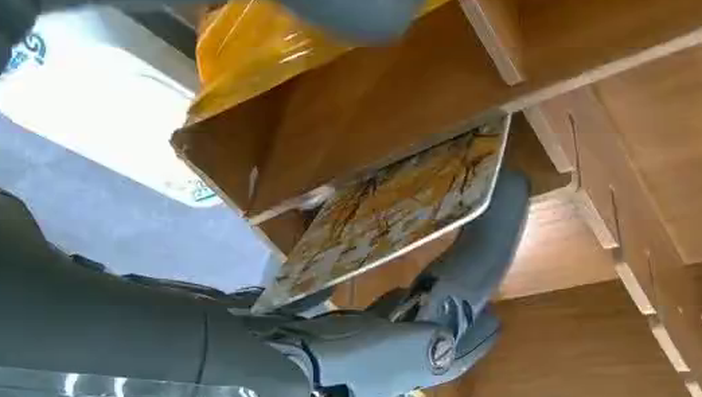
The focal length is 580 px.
The direct distance between point [184, 55] and the card at [393, 210] works out to 0.125 m.
Between point [495, 141] and point [650, 257], the distance is 0.075 m.
The estimated depth of the card at [393, 210] from the camera is 0.121 m.
Comparing point [289, 96] and point [615, 131], the more distant object is point [289, 96].
Measured point to point, point [615, 131] and point [135, 57] are 0.157 m apart.
The estimated distance from point [701, 302] to point [289, 96] is 0.153 m.
Comparing point [650, 257] with point [701, 302], the object at greater depth is point [701, 302].
Point [495, 141] sits 0.115 m from the camera.
